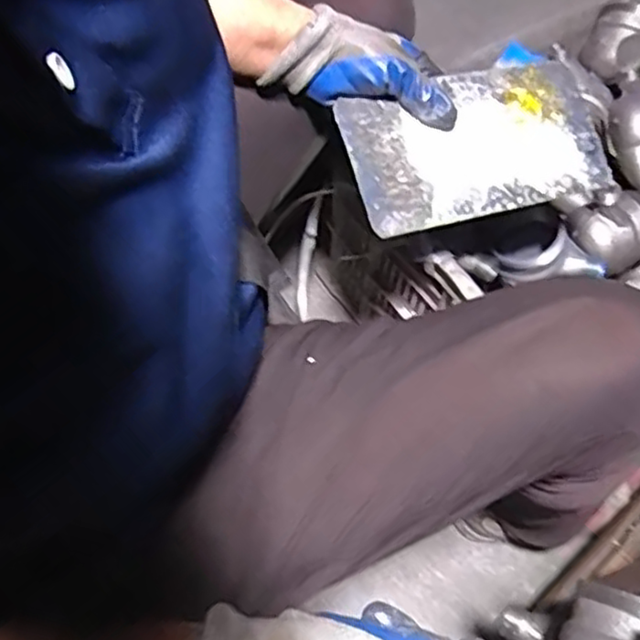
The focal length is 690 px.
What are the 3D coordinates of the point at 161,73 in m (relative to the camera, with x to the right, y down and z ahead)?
(-0.062, -0.096, 0.267)

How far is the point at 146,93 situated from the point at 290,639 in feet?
0.737

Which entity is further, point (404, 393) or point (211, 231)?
point (404, 393)

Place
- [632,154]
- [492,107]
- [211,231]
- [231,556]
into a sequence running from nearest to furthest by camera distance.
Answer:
[211,231], [231,556], [492,107], [632,154]

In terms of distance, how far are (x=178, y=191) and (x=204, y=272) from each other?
1.33 inches

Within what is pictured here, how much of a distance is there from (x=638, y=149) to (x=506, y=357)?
18.36 inches

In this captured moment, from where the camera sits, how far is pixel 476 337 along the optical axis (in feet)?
1.319

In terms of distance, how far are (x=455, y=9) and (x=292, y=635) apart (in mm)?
1202

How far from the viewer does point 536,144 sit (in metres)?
0.589

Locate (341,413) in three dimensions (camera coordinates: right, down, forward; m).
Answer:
(0.012, 0.053, 0.394)

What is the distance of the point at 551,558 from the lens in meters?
0.764

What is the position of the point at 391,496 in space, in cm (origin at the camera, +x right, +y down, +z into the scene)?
(4.0, 10.0, 39.1)

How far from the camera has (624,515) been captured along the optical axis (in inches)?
26.86

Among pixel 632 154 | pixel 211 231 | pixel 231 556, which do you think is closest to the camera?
pixel 211 231

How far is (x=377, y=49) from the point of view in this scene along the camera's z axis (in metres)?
0.506

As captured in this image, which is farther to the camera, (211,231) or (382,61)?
(382,61)

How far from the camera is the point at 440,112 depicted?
21.04 inches

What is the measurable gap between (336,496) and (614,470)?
196 millimetres

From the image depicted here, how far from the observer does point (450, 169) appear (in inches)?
21.54

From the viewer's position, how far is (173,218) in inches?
10.15

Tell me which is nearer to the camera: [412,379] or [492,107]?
[412,379]

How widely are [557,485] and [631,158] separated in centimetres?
43.3

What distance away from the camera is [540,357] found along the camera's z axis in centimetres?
39.4
